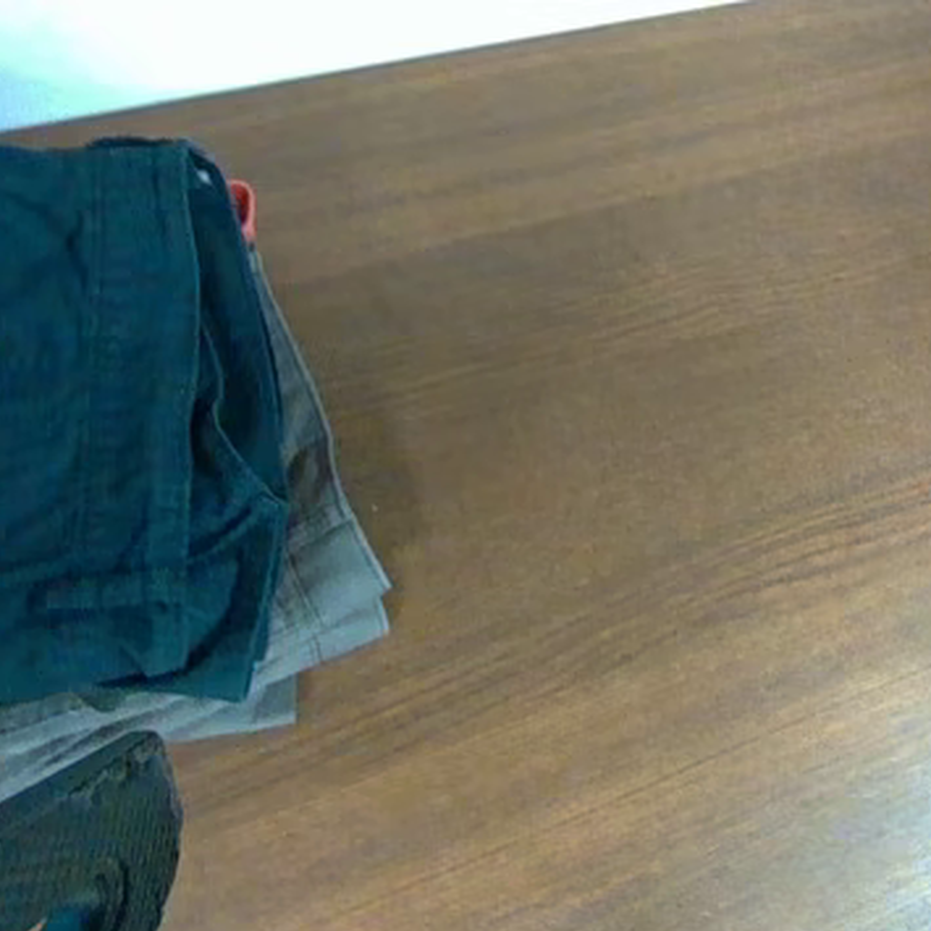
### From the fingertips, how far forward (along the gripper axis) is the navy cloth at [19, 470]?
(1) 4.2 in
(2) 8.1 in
2

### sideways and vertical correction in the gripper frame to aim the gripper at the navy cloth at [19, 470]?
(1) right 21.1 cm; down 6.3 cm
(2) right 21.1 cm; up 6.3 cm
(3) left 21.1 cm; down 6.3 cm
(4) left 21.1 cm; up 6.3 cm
3

